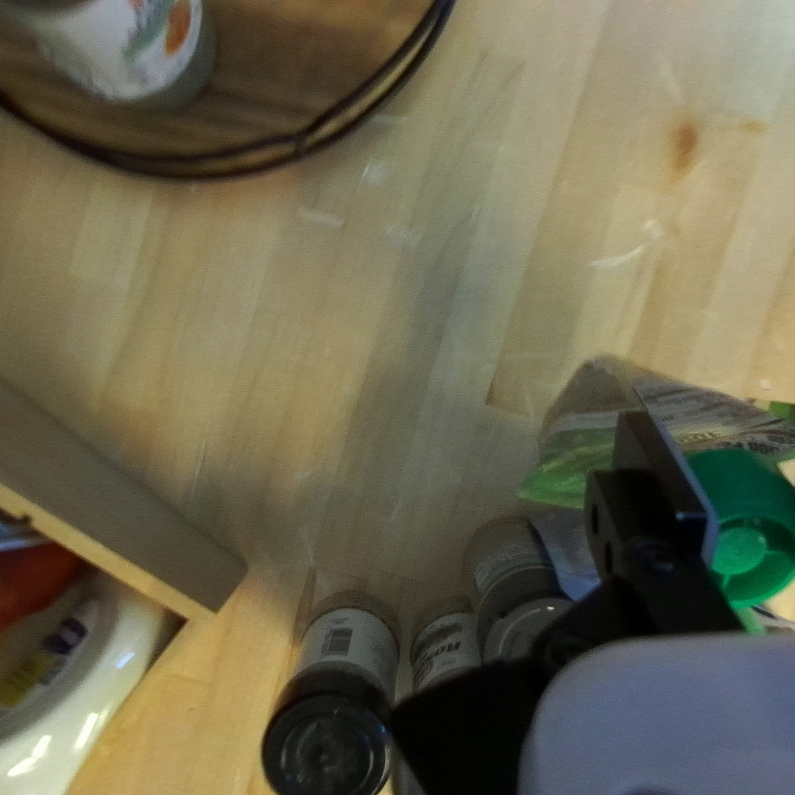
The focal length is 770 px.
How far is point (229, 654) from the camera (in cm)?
36.3
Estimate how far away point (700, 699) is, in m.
0.074
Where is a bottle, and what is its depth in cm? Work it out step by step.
Location: (327, 729)
Endpoints: (283, 690), (388, 699)
Apparent size = √((388 − 283)² + (699 − 690)²) = 105 px
Actual size ≈ 3.7 cm
Distance from the camera = focal length × actual size / apparent size = 770 × 3.7 / 105 = 27.1 cm
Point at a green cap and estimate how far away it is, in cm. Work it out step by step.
Location: (760, 553)
Endpoints: (737, 449), (770, 596)
Apparent size = √((770 − 737)² + (596 − 449)²) = 151 px
Actual size ≈ 3.1 cm
Distance from the camera = focal length × actual size / apparent size = 770 × 3.1 / 151 = 15.8 cm
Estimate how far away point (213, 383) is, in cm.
35.0
